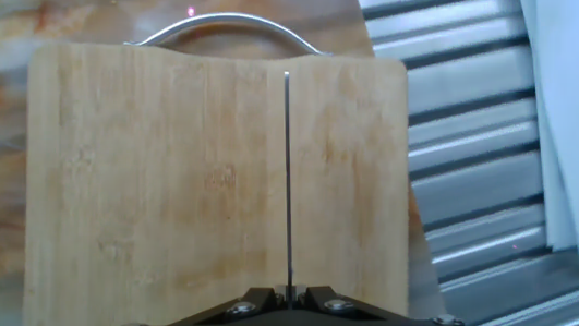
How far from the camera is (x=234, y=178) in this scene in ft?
1.01

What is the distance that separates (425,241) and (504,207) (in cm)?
7.1

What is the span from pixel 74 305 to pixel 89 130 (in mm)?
101

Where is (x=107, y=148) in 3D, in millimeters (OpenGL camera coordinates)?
(-106, 8, -289)

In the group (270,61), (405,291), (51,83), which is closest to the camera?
(51,83)

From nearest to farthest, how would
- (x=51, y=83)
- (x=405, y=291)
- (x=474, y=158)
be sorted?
(x=51, y=83), (x=405, y=291), (x=474, y=158)

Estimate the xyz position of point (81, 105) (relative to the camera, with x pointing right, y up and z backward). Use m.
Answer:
(-0.119, 0.033, -0.285)

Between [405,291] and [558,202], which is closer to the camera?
[405,291]

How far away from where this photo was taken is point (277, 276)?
314 mm

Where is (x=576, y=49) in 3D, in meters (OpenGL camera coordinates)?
(0.224, 0.088, -0.381)

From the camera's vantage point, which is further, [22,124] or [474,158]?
[474,158]

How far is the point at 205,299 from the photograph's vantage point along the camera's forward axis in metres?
0.30

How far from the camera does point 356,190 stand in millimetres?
325

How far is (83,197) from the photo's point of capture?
0.29m

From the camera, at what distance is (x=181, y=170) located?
0.981ft

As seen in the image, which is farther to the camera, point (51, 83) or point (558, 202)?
point (558, 202)

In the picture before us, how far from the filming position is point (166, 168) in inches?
11.68

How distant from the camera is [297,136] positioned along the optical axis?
0.32 meters

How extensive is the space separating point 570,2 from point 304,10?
0.700 ft

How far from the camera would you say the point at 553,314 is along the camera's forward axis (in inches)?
15.27

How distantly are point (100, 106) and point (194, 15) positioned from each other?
0.273ft

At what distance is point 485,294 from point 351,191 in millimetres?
143

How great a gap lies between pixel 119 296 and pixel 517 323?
292mm
